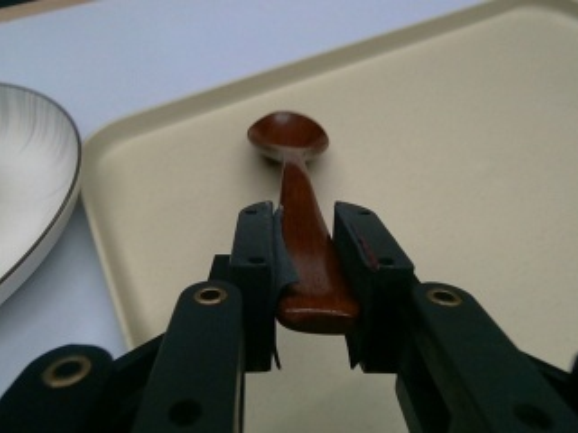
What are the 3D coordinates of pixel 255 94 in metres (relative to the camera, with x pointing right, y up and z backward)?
(-0.025, 0.088, -0.281)

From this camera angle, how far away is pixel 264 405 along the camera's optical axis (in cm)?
15.8

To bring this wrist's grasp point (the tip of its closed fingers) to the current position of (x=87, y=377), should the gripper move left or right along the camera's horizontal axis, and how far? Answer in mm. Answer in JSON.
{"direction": "left", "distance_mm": 31}

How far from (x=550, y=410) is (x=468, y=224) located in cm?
17.3

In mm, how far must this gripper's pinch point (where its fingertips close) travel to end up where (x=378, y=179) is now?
129

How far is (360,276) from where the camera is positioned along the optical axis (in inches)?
3.16

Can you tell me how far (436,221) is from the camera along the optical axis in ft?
0.692

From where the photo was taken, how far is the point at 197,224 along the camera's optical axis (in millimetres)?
214

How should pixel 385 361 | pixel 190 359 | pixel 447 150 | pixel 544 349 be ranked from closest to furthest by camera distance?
1. pixel 190 359
2. pixel 385 361
3. pixel 544 349
4. pixel 447 150

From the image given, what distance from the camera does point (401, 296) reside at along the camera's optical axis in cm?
7.6

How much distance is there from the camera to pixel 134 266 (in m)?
0.199

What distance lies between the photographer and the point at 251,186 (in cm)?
23.0

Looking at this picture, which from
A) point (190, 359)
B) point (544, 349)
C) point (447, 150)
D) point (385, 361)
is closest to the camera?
point (190, 359)

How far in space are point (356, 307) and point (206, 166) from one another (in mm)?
181

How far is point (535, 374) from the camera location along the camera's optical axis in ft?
0.180

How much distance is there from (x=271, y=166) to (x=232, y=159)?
2.6 cm

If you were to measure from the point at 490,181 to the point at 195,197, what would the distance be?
0.552 ft

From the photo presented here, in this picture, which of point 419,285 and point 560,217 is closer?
point 419,285

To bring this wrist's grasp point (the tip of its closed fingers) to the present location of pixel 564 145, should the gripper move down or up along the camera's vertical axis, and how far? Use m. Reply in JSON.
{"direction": "up", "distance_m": 0.050}

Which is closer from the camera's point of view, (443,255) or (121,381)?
(121,381)

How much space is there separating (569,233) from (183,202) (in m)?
0.205

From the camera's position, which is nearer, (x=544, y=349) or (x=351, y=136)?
(x=544, y=349)

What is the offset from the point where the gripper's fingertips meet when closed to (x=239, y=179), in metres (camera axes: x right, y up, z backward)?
(-0.033, 0.030, -0.120)

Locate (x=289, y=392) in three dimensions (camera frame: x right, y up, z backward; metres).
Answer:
(0.000, -0.073, -0.162)

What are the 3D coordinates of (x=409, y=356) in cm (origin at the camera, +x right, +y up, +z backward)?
(2.2, -2.6, -7.4)

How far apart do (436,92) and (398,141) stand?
59mm

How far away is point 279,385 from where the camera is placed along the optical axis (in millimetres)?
164
